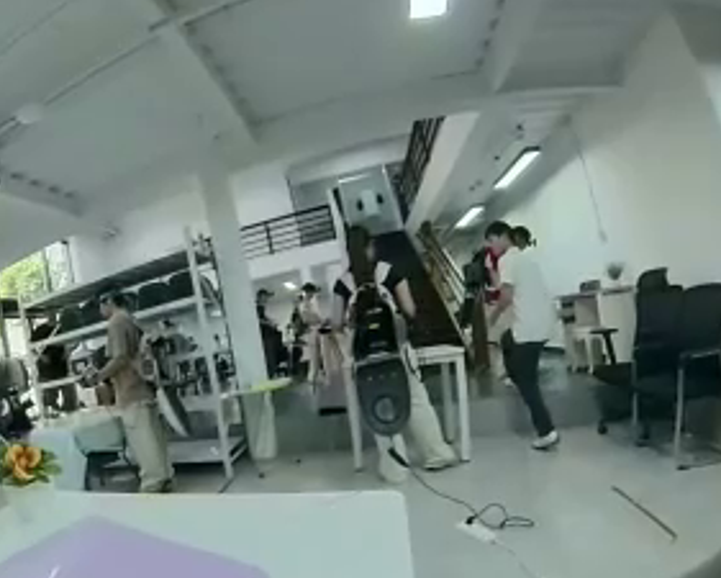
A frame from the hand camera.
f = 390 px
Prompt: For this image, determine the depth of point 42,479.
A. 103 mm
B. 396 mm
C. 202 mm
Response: B

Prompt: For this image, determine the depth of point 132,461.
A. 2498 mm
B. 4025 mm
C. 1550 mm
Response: A

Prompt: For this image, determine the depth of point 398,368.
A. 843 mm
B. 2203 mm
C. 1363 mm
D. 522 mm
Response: B

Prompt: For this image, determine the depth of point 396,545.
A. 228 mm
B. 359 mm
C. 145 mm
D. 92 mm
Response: B

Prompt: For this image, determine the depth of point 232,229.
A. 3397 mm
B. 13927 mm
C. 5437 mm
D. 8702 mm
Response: A

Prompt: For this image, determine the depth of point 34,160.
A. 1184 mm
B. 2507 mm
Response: B

